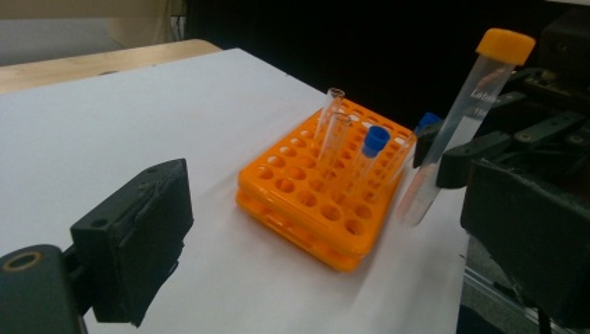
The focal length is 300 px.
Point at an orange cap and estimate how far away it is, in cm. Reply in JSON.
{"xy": [507, 45], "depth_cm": 13.4}
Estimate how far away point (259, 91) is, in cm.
48.7
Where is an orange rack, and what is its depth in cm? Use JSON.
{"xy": [333, 227], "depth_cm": 23.8}
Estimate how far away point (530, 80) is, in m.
0.19
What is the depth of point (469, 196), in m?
0.09
